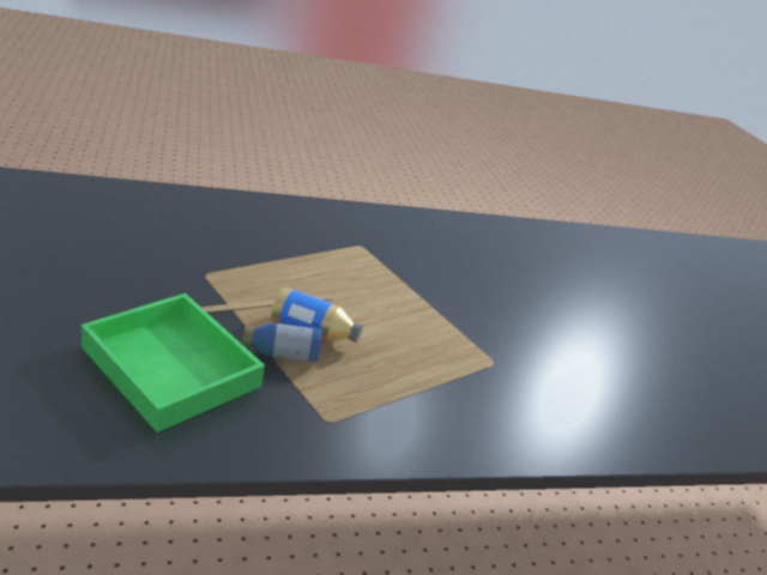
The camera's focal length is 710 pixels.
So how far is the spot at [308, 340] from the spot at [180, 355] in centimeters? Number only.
19
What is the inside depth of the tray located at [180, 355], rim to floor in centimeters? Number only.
3
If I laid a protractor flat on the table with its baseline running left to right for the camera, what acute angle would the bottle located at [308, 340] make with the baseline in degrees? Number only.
3
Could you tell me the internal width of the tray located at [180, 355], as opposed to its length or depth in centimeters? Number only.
15
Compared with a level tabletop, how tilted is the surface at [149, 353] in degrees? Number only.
0
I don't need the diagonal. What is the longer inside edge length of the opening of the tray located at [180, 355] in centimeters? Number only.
19
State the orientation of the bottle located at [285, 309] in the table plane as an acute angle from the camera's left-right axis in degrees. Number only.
18
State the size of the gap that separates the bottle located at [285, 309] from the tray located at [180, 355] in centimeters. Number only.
9
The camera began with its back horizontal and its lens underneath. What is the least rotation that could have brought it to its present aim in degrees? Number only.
58
